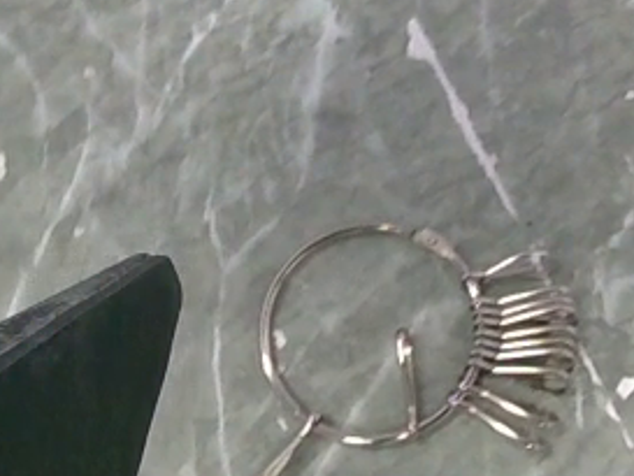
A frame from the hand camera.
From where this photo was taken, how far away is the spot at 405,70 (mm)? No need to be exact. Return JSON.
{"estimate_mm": 377}
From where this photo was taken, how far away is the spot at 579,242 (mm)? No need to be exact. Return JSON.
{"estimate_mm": 345}
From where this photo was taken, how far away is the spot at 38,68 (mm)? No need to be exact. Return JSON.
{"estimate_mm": 393}
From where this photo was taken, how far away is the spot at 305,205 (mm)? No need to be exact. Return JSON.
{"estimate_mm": 361}
